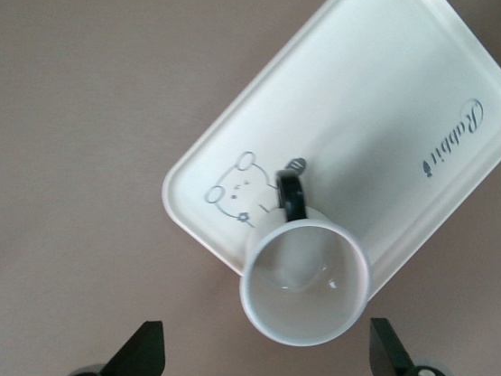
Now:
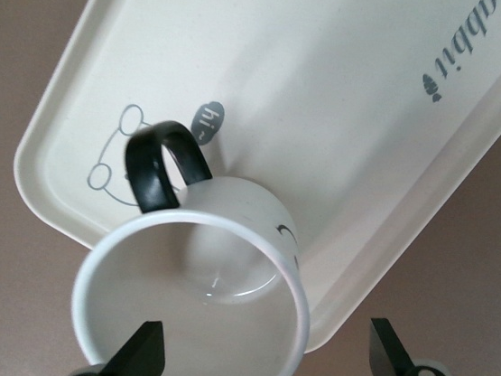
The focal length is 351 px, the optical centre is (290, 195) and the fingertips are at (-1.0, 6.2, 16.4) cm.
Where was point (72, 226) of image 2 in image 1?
[191, 226]
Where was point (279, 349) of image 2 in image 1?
[344, 309]
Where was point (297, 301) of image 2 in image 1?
[365, 274]
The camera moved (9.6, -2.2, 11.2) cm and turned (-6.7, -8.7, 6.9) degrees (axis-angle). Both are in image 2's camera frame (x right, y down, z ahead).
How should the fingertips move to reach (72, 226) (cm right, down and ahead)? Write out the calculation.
In image 1: (191, 226)
Lens distortion: small
Without the rotation = (191, 226) rotated by (6.7, 8.7, -6.9) degrees = (249, 193)
Disparity in x = 249 - 72 = 177 px
Pixels from centre = 249 - 290 = -41 px
Depth = (focal length * move right - pixels from centre * move ahead) / disparity = (351 * 9.6 - (-41) * 11.2) / 177 = (3369.6 - (-459.2)) / 177 = 3828.8 / 177 = 21.6 cm
Right of the camera ~ -13.6 cm
Down from the camera ~ 1.9 cm
From the fingertips = (right, down, depth) - fingertips = (-13.6, 1.9, 21.6) - (-1.0, 6.2, 16.4) = (-12.6, -4.3, 5.2) cm
Would closing now pinch that exact spot? no
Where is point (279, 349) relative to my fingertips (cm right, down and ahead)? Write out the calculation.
In image 1: (344, 309)
Lens distortion: small
Without the rotation = (344, 309) rotated by (6.7, 8.7, -6.9) degrees = (409, 258)
Disparity in x = 409 - 279 = 130 px
Pixels from centre = 409 - 290 = 119 px
Depth = (focal length * move right - pixels from centre * move ahead) / disparity = (351 * 9.6 - 119 * 11.2) / 130 = (3369.6 - 1332.8) / 130 = 2036.8 / 130 = 15.7 cm
Right of the camera = (x - centre x) * depth / focal length = (279 - 290) * 15.7 / 351 = -0.5 cm
Down from the camera = (y - centre y) * depth / focal length = (349 - 195) * 15.7 / 351 = 6.9 cm
From the fingertips = (right, down, depth) - fingertips = (-0.5, 6.9, 15.7) - (-1.0, 6.2, 16.4) = (0.5, 0.7, -0.7) cm
Would closing now pinch that exact spot? yes
